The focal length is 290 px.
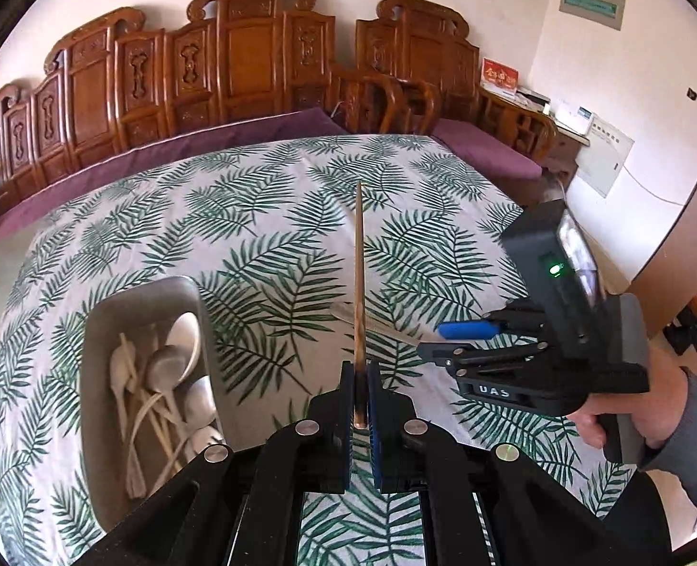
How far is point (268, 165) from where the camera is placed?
0.49 meters

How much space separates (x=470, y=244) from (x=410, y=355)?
0.21m

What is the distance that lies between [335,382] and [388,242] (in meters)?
0.20

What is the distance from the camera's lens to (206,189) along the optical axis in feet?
1.39

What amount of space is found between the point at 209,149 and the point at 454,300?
2.815 feet

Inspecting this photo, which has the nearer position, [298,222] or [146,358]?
[146,358]

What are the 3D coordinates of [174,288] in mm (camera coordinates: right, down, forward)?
(-157, 3, 231)

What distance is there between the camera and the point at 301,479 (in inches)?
2.49

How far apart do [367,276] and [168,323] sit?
0.709ft

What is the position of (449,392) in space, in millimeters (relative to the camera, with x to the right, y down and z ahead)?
(90, 97, 238)

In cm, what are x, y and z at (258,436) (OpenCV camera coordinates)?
(-7.1, 11.8, 19.8)

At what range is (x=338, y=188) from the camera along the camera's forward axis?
44.5 centimetres

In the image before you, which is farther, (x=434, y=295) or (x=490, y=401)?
(x=434, y=295)

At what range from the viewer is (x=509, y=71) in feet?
3.87

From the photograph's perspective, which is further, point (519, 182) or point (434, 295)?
point (519, 182)

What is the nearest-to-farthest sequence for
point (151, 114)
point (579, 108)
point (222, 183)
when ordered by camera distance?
point (222, 183)
point (151, 114)
point (579, 108)

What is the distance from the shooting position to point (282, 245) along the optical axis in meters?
0.34

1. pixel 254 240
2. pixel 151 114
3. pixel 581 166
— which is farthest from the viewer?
pixel 581 166

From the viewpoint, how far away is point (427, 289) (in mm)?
317

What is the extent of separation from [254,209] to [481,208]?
1.208 ft

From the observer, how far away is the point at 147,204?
39.2cm

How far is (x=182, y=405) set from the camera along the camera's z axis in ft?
0.63

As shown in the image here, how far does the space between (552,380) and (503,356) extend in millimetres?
47
